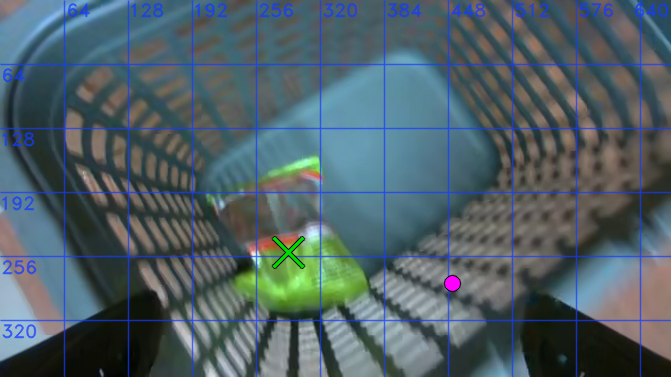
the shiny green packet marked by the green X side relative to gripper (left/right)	Left.
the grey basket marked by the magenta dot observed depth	27cm.
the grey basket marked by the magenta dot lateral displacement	Right: 9cm.
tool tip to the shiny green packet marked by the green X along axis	22cm.
